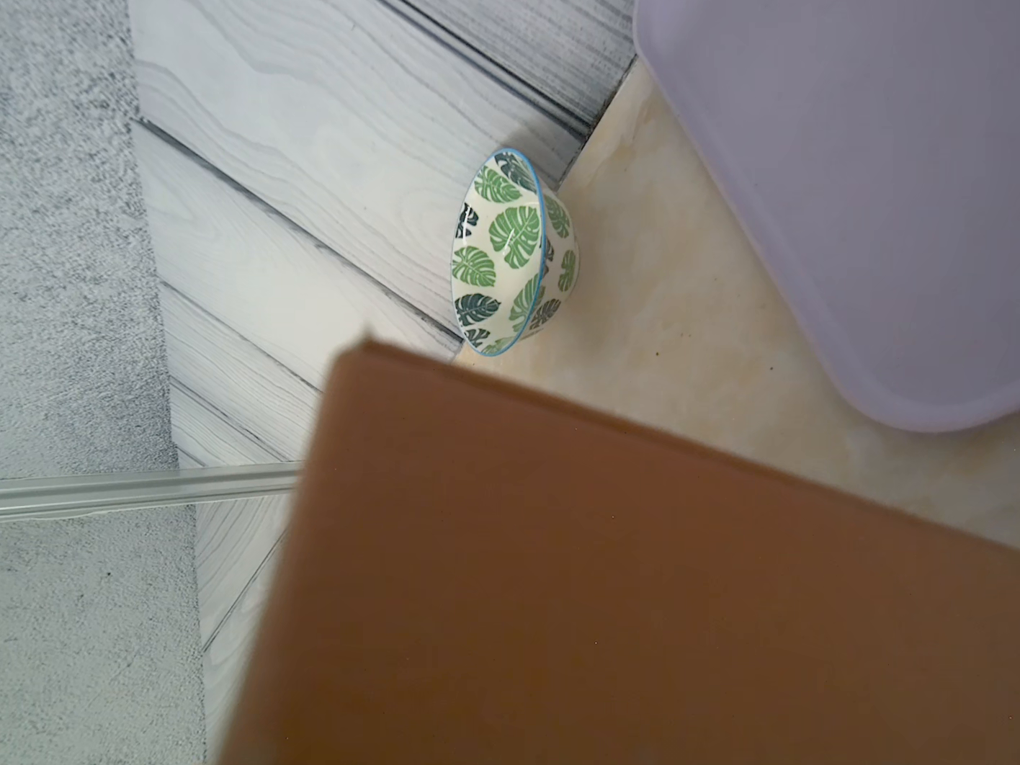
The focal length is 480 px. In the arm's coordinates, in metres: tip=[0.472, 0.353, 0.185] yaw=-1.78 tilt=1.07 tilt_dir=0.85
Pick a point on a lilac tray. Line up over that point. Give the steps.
Lilac tray: at (949, 119)
Where the gripper would land: (898, 554)
Gap right in the image: about 0.014 m
Gap up in the image: about 0.147 m
Image right, in the arm's axes = (cos(yaw), sin(yaw)) = (cos(-1.78), sin(-1.78)) = (-0.208, -0.978)
Image up, in the arm's axes = (-sin(yaw), cos(yaw)) = (0.978, -0.208)
Move = gap right * image right + gap up * image up = 0.014 * (-0.208, -0.978) + 0.147 * (0.978, -0.208) = (0.141, -0.044) m
New position = tip + move = (0.472, 0.353) + (0.141, -0.044) = (0.613, 0.309) m
Distance to move = sqrt(0.141^2 + (-0.044)^2) = 0.148 m
Lined up to begin with (within 0.02 m)? 0.148 >= 0.02, so no
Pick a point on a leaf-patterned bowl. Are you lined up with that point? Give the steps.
Leaf-patterned bowl: at (517, 243)
Where the gripper would land: (898, 554)
Gap right in the image: about -0.223 m
Gap up in the image: about 0.162 m
Image right, in the arm's axes = (cos(yaw), sin(yaw)) = (cos(-1.78), sin(-1.78)) = (-0.208, -0.978)
Image up, in the arm's axes = (-sin(yaw), cos(yaw)) = (0.978, -0.208)
Move = gap right * image right + gap up * image up = -0.223 * (-0.208, -0.978) + 0.162 * (0.978, -0.208) = (0.205, 0.184) m
New position = tip + move = (0.472, 0.353) + (0.205, 0.184) = (0.677, 0.537) m
Distance to move = sqrt(0.205^2 + 0.184^2) = 0.275 m
Lined up (within 0.02 m)? 0.275 >= 0.02, so no
